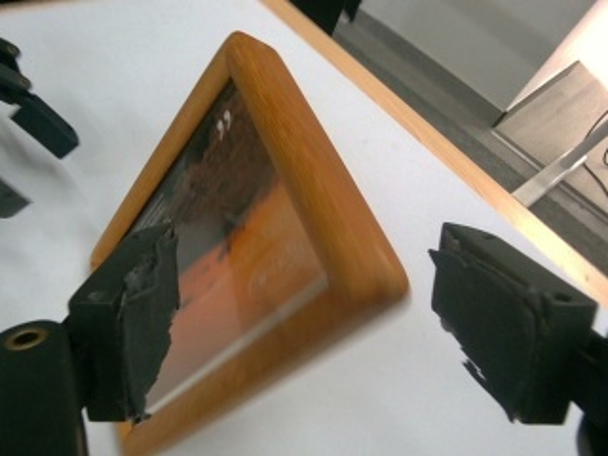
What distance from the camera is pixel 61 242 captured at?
0.25m

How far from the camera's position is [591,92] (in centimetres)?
203.6

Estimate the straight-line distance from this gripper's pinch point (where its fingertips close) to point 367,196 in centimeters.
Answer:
24.7

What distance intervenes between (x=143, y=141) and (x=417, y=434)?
281mm

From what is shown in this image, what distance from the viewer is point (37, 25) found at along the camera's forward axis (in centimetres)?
35.0

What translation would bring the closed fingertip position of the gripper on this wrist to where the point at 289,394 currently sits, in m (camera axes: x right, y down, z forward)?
(-0.009, 0.092, 0.132)

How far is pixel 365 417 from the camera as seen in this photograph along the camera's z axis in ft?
0.82

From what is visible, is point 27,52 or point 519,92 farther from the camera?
point 519,92

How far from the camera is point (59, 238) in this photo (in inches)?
10.07

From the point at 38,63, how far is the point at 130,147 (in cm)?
11.7

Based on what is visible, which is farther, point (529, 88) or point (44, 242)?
point (529, 88)

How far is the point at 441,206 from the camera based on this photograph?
37.1cm

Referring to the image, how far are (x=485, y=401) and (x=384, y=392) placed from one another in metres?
0.07

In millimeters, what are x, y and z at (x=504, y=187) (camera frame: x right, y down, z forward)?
(696, -143, 1500)

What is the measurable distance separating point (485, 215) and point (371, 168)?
0.11 meters

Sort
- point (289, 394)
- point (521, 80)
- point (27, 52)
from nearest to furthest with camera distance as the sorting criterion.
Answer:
1. point (289, 394)
2. point (27, 52)
3. point (521, 80)

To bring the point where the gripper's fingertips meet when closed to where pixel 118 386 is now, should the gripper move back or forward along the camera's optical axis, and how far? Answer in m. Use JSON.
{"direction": "back", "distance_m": 0.044}

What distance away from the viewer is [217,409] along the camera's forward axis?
0.490 ft

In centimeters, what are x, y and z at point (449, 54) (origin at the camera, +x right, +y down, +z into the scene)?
(55.1, -66.6, 162.1)

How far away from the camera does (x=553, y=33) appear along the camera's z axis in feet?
4.54

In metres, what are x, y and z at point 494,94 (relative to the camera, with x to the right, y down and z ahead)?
(0.710, -0.502, 1.601)

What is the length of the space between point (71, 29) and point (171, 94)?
11.7cm

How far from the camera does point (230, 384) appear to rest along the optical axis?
0.14 metres

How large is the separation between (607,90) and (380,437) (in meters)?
2.46

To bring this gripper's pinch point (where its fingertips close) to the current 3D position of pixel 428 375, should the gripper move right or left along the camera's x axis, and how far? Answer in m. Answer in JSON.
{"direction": "right", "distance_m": 0.081}

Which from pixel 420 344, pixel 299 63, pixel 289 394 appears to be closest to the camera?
pixel 289 394

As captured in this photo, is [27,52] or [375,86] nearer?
[27,52]
